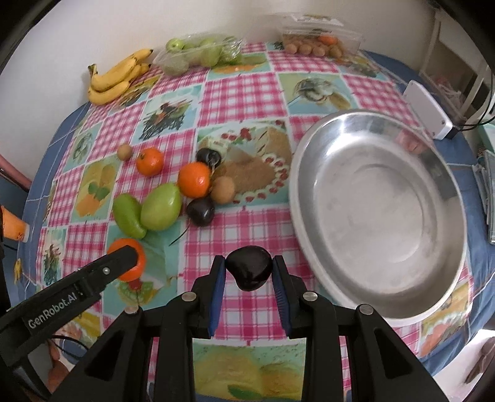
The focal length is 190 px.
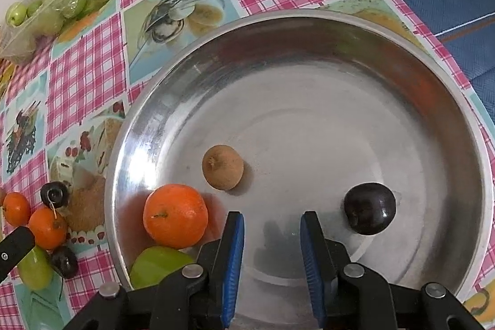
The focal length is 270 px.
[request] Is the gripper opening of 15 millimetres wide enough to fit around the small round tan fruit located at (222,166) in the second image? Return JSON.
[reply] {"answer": false}
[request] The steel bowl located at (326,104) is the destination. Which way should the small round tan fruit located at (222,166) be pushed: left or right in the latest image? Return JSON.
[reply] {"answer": "right"}
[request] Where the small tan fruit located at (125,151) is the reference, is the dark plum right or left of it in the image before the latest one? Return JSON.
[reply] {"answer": "right"}
